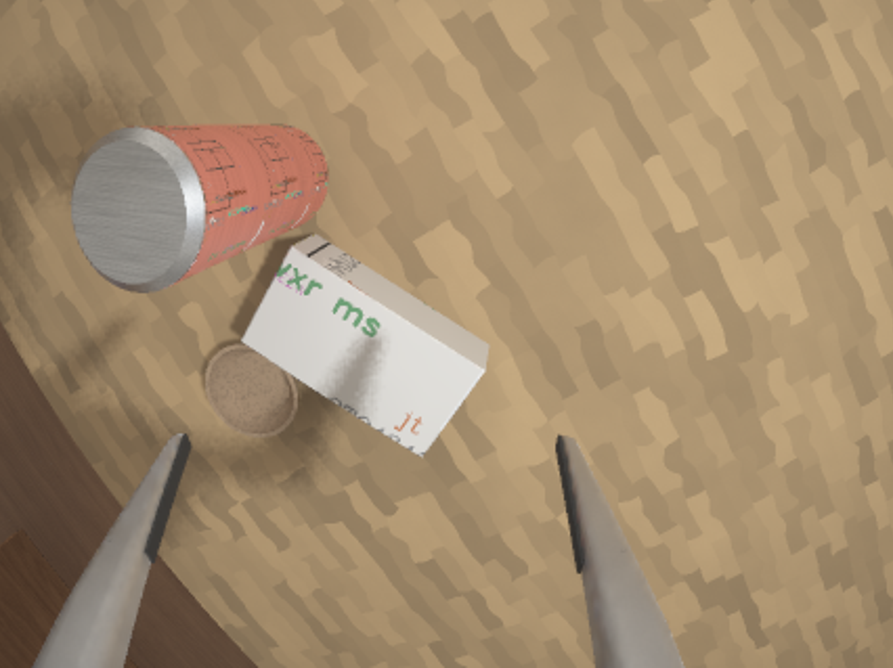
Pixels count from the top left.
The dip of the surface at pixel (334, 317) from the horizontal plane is 0 deg.
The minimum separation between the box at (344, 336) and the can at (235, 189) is 0.7 centimeters.
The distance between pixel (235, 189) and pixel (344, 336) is 10.3 centimeters.
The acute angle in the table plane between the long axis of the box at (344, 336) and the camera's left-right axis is 32 deg.
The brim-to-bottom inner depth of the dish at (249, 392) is 1.3 centimeters.
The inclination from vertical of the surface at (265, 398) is 90 deg.
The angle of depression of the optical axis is 70 deg.
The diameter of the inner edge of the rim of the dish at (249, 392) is 5.0 centimeters.
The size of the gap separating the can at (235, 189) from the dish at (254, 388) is 5.9 centimeters.
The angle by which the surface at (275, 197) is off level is 90 deg.
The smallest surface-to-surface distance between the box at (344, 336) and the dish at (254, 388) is 0.8 centimeters.
